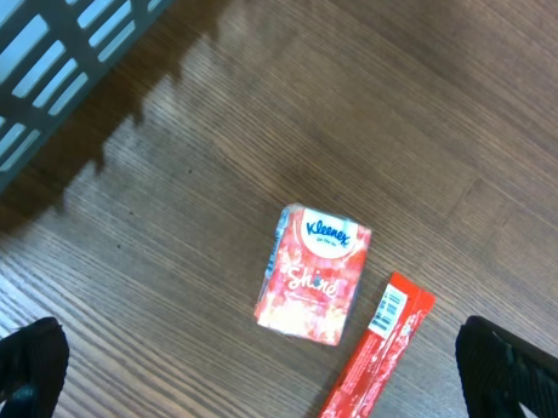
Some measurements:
Do you know how wide the red Kleenex tissue pack at x=320, y=246 is? [meters]
Answer:
roughly 0.054 meters
